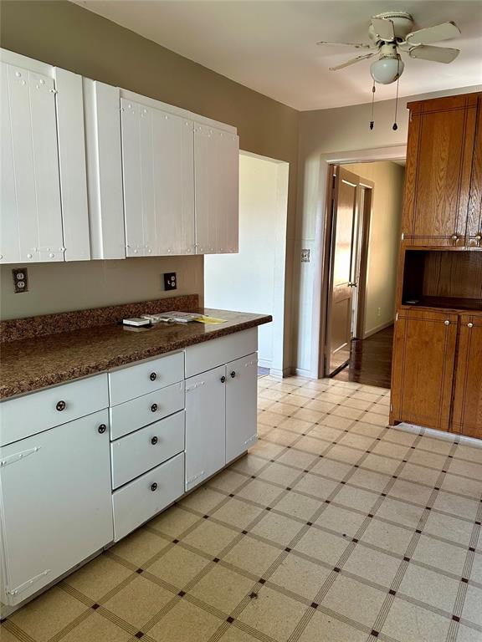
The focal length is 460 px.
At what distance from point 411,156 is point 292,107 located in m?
1.52

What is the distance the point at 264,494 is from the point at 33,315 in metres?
1.54

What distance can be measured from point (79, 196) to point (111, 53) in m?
1.01

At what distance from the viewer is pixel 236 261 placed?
4.95 m

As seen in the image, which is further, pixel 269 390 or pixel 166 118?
pixel 269 390

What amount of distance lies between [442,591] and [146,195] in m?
2.25

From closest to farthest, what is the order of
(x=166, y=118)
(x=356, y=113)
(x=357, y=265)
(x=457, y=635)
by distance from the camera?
(x=457, y=635)
(x=166, y=118)
(x=356, y=113)
(x=357, y=265)

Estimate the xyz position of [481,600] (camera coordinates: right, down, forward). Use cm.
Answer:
(96, 111, 182)

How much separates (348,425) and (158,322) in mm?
1761

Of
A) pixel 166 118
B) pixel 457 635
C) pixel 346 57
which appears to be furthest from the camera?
pixel 346 57

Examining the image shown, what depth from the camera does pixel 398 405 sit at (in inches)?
135

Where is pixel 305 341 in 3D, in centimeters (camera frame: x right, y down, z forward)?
(65, 21, 464)

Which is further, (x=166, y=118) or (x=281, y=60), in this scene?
(x=281, y=60)

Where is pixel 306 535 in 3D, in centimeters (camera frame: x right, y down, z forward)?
(32, 104, 221)

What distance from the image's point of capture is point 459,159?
2992 millimetres

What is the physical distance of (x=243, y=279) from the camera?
16.1 ft

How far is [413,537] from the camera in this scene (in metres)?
2.21

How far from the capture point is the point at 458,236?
3064 millimetres

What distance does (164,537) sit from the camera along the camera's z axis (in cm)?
217

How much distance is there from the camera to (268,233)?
15.3ft

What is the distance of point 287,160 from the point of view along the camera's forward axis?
428 centimetres

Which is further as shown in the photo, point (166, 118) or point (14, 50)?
point (166, 118)

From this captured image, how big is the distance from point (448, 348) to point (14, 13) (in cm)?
311
